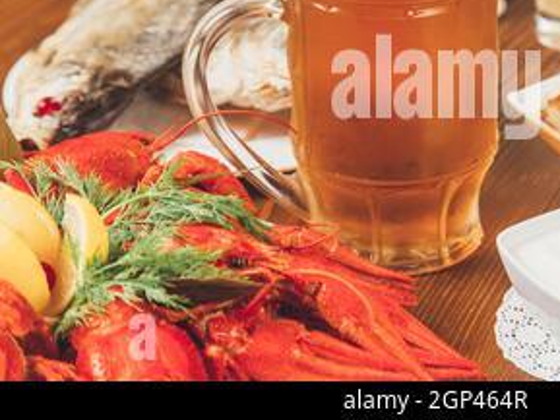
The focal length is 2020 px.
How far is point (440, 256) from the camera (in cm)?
83.6
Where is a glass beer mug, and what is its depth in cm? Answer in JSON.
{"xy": [378, 66], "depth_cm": 79.0}
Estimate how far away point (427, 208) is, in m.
0.824
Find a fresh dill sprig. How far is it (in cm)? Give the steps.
Pixel: (140, 277)
Edge pixels: (59, 320), (219, 254)
Apparent size = √((219 − 59)² + (320 − 254)²) = 173 px
Actual size ≈ 6.3 cm
Distance from the camera = focal length × actual size / apparent size = 2020 × 6.3 / 173 = 73.6 cm
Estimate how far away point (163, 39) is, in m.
0.972
